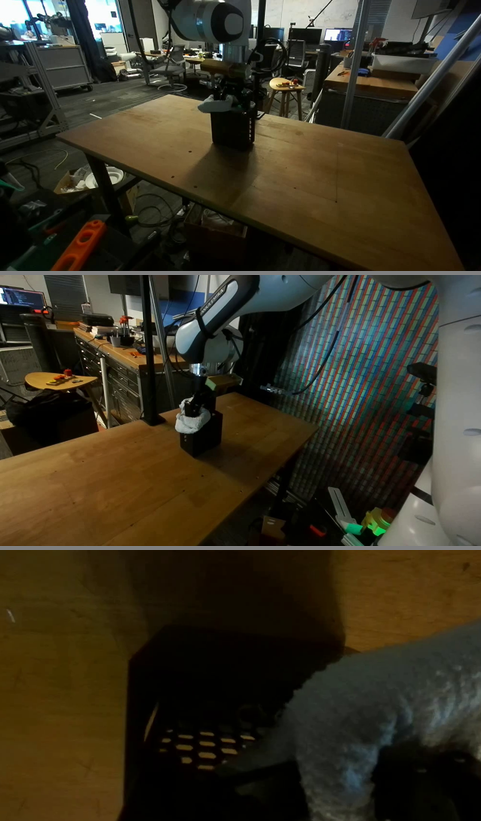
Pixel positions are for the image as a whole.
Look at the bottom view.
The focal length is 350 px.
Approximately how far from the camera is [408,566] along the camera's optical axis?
25.2cm

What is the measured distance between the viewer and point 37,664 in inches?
10.11

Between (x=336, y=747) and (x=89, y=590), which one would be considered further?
(x=89, y=590)

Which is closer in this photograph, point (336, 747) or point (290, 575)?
point (336, 747)

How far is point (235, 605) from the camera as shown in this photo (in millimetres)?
253

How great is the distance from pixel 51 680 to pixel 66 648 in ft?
0.092

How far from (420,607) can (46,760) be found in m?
0.308

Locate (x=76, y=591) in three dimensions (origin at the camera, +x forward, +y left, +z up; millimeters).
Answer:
(245, 112, 64)

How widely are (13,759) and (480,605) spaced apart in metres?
0.373

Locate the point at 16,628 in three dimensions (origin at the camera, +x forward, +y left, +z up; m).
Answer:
(0.249, 0.156, 0.039)

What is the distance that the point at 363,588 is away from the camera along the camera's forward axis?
25.5 cm

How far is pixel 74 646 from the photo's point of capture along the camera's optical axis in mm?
255

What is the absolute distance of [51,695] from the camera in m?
0.264

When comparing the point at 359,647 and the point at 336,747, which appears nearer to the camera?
the point at 336,747

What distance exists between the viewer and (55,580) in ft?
0.795

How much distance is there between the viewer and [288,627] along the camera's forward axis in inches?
10.22

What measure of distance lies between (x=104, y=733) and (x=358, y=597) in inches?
8.51

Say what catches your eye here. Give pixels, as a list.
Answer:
- basket (238, 652)
